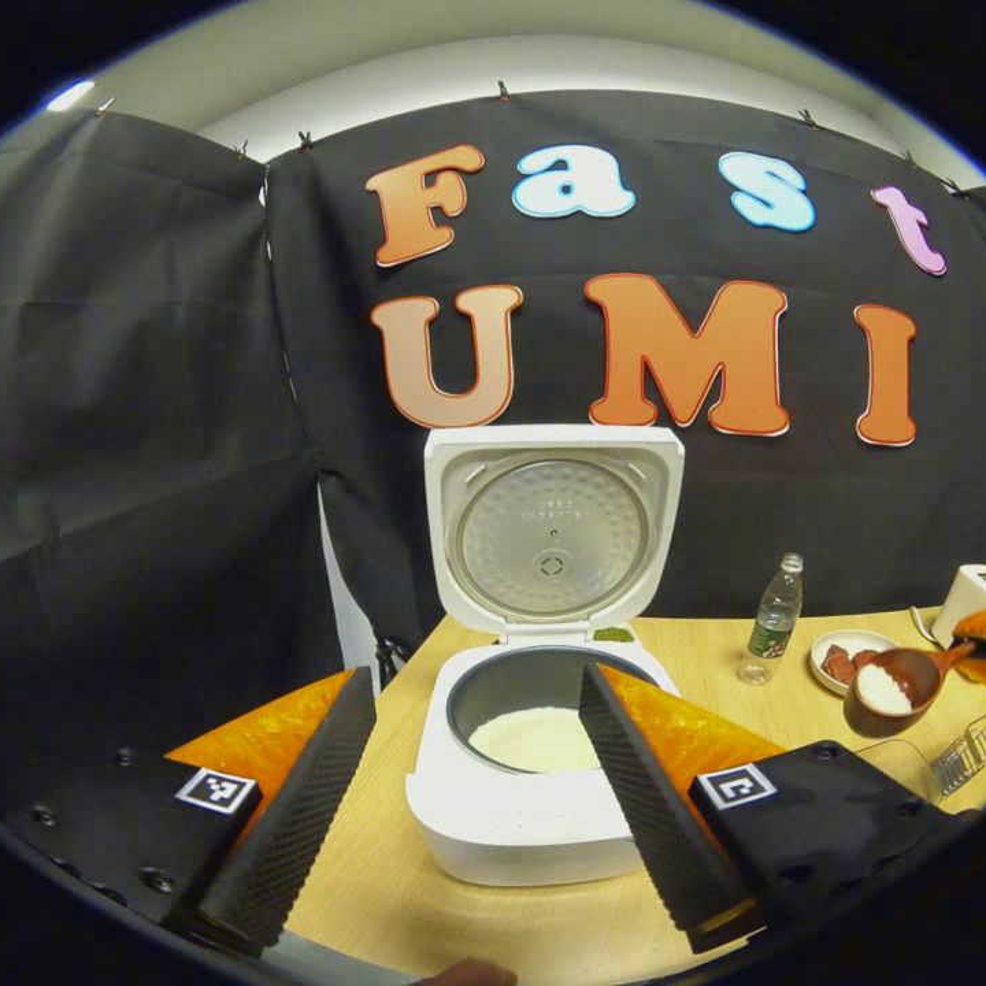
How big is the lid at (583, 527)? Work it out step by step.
Actual span ~ 23.8 cm
Endpoints: (431, 531), (672, 526)
Apparent span = sqrt((672 - 431)**2 + (531 - 526)**2) = 241 px
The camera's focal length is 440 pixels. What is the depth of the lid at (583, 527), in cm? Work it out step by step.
Distance from the camera = focal length * actual span / apparent span = 440 * 23.8 / 241 = 43.5 cm
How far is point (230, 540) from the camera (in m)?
0.762
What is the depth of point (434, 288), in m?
0.787
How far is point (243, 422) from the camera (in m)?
0.807
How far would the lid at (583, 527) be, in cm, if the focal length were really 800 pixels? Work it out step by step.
Distance from the camera = focal length * actual span / apparent span = 800 * 23.8 / 241 = 79.0 cm
